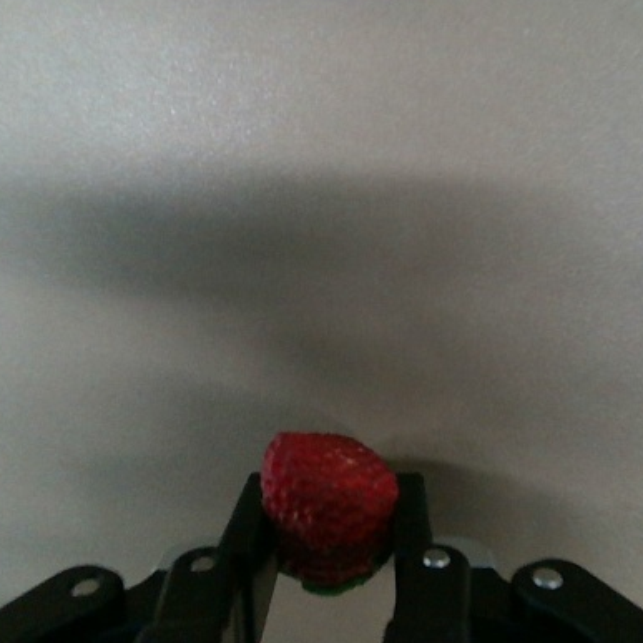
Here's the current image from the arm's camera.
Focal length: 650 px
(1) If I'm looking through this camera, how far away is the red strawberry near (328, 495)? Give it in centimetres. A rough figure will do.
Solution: Estimated at 13 cm.
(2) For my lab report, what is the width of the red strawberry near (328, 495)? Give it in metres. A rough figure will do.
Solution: About 0.03 m.
